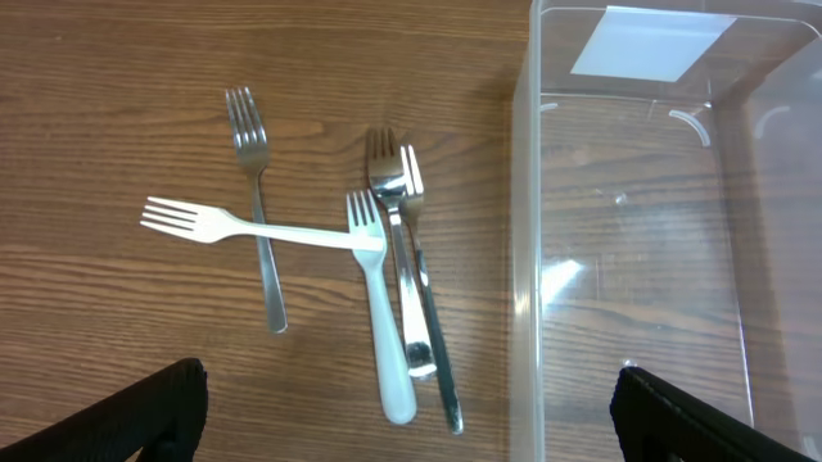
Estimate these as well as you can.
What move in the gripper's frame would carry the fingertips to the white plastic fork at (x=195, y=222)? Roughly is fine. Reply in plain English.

The gripper should go 16 cm to the left, 6 cm down and 21 cm forward.

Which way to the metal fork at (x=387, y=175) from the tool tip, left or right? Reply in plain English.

Left.

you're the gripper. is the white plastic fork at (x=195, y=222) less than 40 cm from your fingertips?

Yes.

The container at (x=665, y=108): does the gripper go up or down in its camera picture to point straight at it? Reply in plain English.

Shift up.

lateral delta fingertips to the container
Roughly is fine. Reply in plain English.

Should be 20 cm to the right.

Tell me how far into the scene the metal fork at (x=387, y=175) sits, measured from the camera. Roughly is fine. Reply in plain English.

Approximately 31 cm.

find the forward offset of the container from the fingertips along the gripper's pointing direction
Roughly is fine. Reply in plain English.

About 27 cm, forward only.

